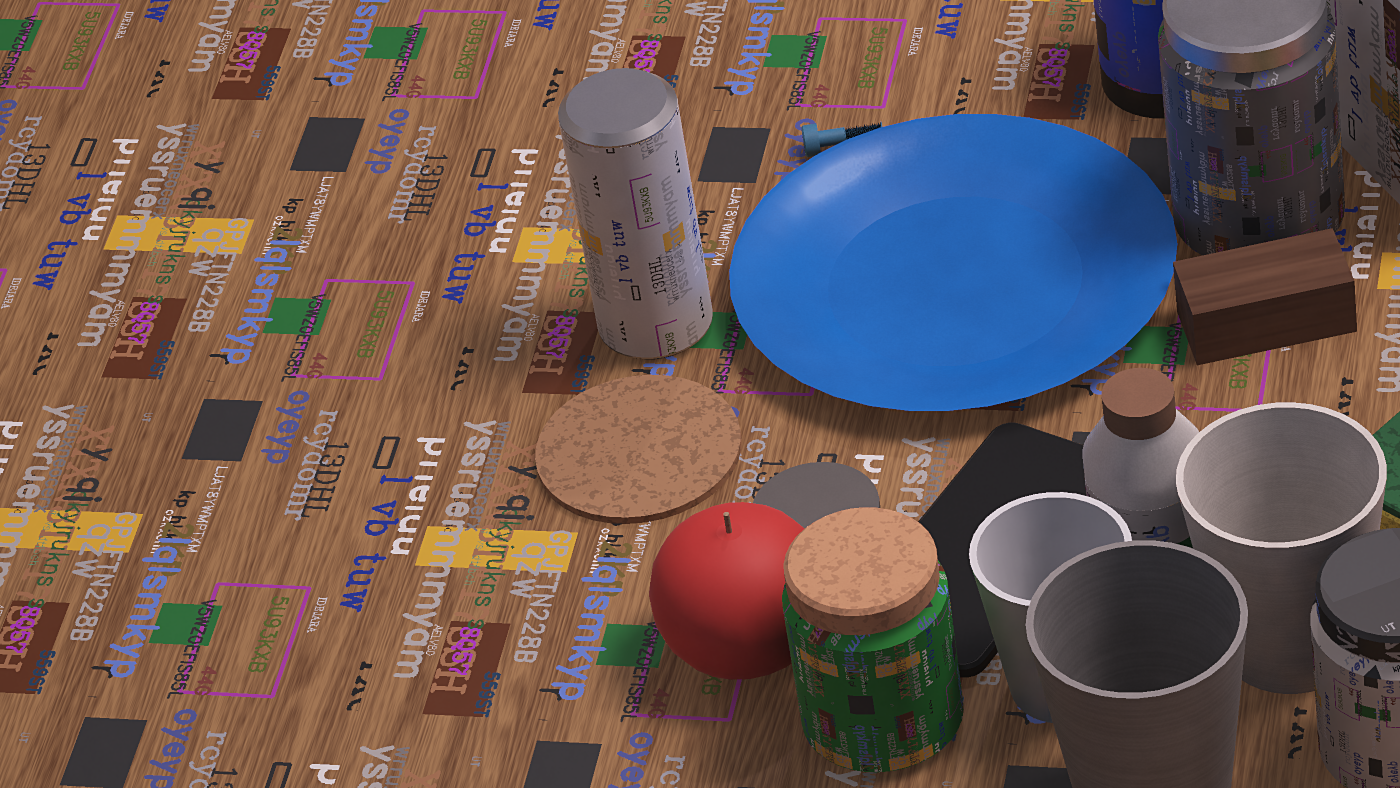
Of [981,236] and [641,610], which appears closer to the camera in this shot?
[641,610]

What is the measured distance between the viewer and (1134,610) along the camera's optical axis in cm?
207.0

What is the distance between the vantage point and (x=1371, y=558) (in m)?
2.042

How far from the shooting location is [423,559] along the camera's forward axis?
2.252 meters

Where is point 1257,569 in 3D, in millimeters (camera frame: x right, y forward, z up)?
(225, 2066, -71)

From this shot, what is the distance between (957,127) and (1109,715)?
1.546ft

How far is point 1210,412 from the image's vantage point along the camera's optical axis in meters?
2.258

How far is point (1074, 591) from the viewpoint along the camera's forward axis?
6.741 ft

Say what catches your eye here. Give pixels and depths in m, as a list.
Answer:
- plate [953,262]: 2.347 m
- bolt [830,136]: 2.414 m

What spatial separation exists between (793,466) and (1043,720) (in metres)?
0.197

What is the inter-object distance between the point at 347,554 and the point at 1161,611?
39.2cm

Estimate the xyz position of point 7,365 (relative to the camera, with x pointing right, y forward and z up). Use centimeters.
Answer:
(-32.2, 238.4, 1.3)

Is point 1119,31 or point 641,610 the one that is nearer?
point 641,610

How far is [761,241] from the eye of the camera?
92.81 inches

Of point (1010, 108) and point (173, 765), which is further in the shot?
point (1010, 108)

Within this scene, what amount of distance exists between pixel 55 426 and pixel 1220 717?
23.96 inches

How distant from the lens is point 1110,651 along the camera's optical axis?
81.85 inches

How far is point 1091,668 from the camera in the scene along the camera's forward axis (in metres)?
2.079
